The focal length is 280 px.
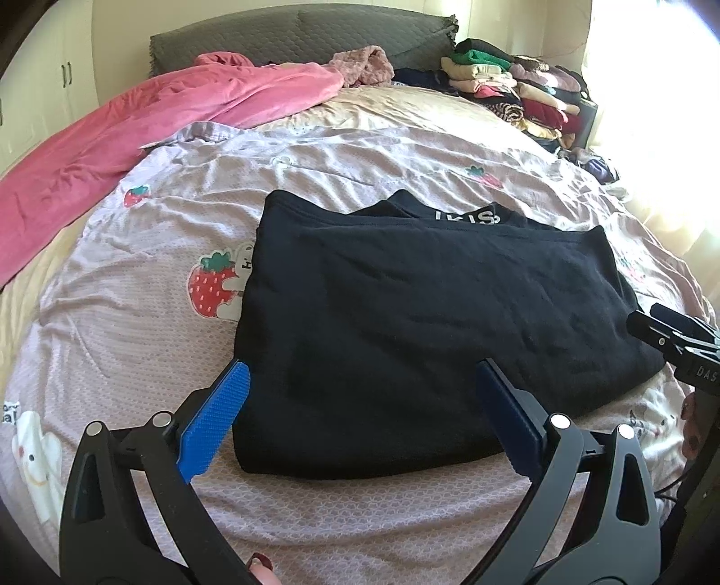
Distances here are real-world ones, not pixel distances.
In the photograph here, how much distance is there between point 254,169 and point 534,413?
1.276ft

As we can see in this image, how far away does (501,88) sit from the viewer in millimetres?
1150

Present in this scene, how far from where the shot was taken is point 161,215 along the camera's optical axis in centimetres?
27.8

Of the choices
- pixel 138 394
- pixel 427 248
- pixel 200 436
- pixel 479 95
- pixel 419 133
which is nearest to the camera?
pixel 200 436

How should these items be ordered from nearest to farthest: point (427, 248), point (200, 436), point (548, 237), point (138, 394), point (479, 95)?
1. point (200, 436)
2. point (138, 394)
3. point (427, 248)
4. point (548, 237)
5. point (479, 95)

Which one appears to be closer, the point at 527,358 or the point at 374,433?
the point at 374,433

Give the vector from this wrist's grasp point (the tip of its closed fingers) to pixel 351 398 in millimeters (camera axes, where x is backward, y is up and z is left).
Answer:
(-7, -24, 4)

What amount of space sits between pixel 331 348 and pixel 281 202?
0.14 meters

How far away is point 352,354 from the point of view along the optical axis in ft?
0.50

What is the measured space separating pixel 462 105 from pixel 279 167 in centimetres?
115.1

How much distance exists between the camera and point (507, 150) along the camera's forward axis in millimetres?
524

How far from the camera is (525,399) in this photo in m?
0.07

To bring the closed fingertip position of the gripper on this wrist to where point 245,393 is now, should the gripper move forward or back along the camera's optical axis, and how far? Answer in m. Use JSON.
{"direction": "back", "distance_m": 0.026}

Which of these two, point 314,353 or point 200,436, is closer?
point 200,436

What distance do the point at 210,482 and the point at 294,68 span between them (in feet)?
3.58

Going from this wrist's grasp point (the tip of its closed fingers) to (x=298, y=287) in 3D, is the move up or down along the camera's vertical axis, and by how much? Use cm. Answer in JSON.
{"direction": "up", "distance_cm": 3.5}

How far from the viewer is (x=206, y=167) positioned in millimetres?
351

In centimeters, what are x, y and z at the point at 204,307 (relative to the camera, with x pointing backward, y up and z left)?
(-19.6, -1.6, 12.3)

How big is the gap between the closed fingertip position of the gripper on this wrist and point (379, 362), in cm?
2.4

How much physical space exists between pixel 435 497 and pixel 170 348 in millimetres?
203

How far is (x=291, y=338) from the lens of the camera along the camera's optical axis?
154 mm

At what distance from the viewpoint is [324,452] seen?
12.1cm

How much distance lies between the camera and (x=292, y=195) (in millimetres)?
231

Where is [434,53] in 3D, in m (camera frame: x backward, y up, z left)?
(-1.348, 1.601, -0.511)

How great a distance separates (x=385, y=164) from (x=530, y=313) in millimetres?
275

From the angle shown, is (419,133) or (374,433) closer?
(374,433)

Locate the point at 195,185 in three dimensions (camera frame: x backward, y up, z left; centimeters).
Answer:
(-32.8, 14.6, 23.5)
